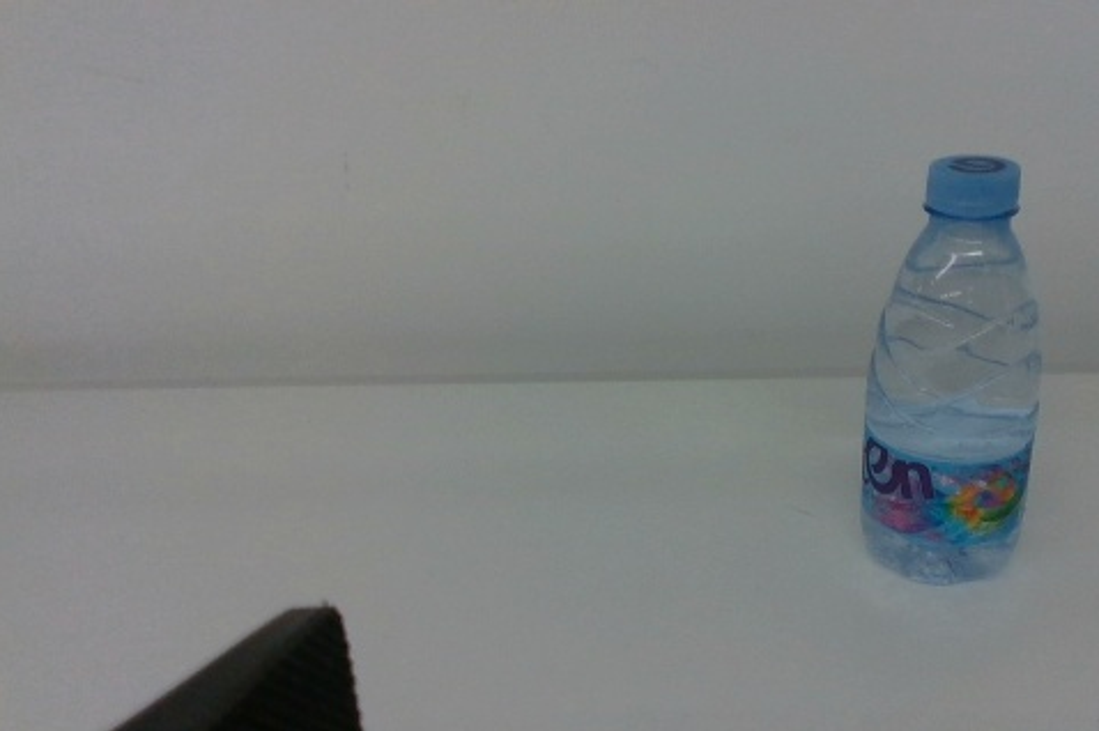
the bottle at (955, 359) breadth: 6.0 cm.
